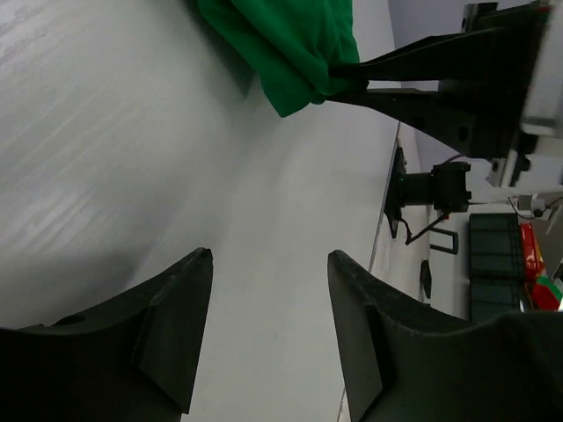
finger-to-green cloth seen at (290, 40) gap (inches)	5
